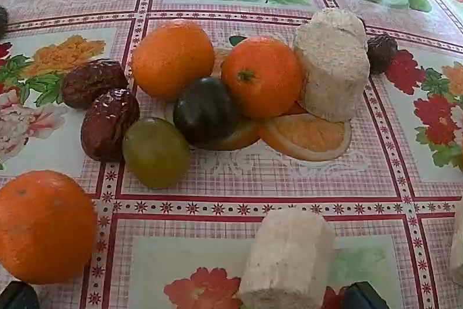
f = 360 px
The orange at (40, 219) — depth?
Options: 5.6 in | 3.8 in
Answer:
3.8 in
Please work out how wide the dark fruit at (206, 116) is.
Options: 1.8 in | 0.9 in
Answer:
0.9 in
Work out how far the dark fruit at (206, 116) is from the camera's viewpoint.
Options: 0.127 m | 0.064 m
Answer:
0.127 m
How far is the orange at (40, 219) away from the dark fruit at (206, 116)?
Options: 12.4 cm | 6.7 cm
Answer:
6.7 cm
